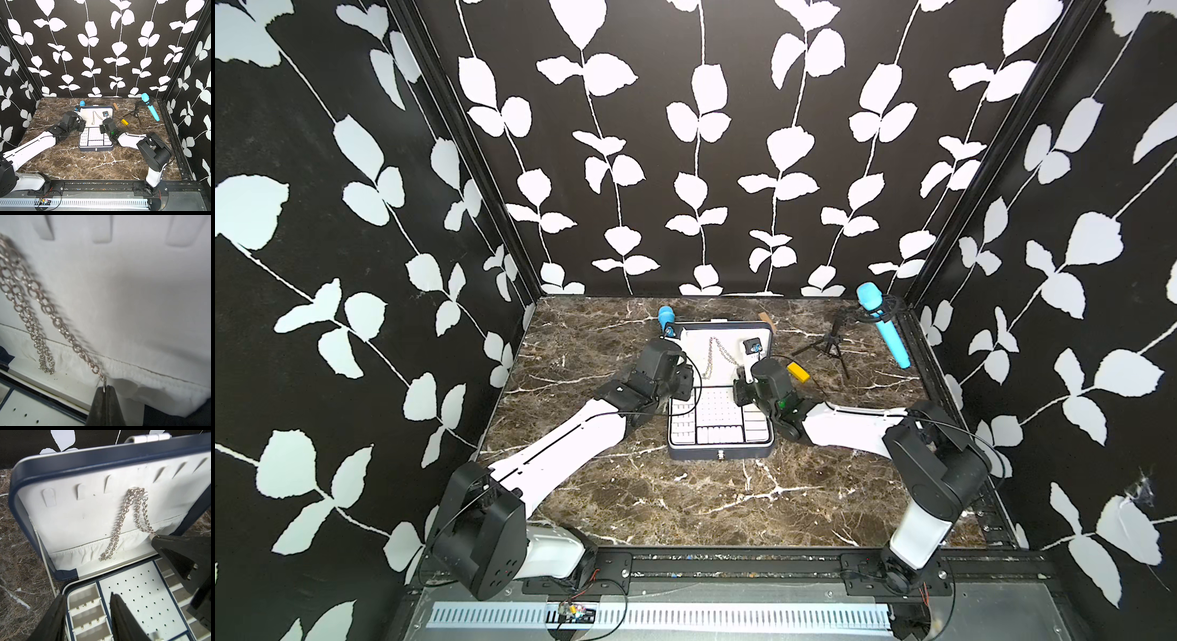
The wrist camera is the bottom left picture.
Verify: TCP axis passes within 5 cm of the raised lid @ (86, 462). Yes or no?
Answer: No.
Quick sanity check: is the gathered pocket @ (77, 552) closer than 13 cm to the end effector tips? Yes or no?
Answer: Yes.
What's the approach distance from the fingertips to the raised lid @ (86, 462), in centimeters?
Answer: 3.0 cm.
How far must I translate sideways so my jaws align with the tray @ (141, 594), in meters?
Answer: Right: 0.086 m.
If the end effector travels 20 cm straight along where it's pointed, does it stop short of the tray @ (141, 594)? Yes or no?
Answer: No.
